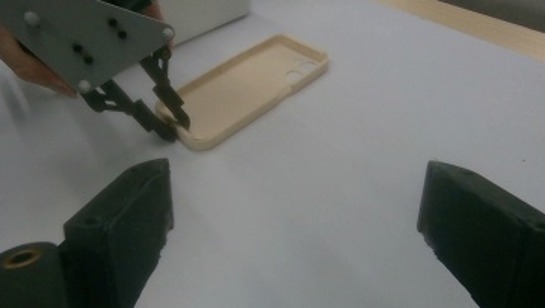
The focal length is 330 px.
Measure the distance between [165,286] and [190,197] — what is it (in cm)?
6.6

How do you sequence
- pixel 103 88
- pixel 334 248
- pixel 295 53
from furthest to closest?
pixel 295 53 > pixel 103 88 > pixel 334 248

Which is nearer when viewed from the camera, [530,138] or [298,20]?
[530,138]

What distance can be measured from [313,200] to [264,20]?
0.886 feet

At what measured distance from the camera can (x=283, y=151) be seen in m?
0.267

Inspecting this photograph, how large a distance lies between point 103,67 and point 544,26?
2.051 m

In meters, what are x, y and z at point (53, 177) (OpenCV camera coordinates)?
(-0.180, 0.019, 0.265)

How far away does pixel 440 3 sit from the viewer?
45.4 centimetres

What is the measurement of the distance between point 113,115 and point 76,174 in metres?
0.070

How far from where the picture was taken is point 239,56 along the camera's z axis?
0.351 m

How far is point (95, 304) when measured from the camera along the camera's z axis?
0.066 metres

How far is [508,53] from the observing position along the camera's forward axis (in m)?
0.335

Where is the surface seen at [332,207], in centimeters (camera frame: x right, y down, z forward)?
(4.2, 3.7, 23.1)

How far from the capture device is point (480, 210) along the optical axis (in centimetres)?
7.7

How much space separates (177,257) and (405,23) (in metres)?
0.355

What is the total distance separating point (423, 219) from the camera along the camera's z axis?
9.7 cm

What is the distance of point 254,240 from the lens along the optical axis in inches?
8.58

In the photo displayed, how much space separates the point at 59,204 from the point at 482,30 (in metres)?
0.486

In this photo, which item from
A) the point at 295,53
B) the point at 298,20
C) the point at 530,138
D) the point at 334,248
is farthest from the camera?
the point at 298,20

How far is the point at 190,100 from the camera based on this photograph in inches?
12.47

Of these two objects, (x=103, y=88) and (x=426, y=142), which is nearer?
(x=103, y=88)

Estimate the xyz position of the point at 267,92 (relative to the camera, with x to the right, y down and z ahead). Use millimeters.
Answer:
(-4, -59, 317)

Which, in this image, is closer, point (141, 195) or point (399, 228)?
point (141, 195)
